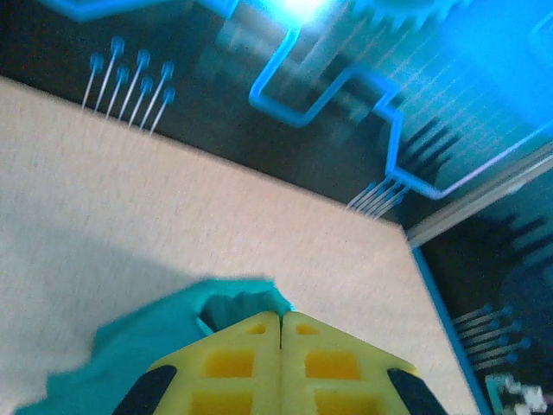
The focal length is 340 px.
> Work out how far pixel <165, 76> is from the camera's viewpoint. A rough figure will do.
The estimated depth of pixel <165, 76> from the camera is 52 centimetres.
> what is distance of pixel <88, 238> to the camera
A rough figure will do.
The image puts pixel <88, 238> at a depth of 42 centimetres.
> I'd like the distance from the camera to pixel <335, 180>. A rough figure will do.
The depth of pixel <335, 180> is 77 centimetres.
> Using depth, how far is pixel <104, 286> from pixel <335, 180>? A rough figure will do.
distance from pixel <104, 286> to pixel <335, 180> is roughly 53 centimetres
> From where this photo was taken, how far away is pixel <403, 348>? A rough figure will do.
Along the camera's viewing axis, pixel <403, 348> is 67 centimetres out.
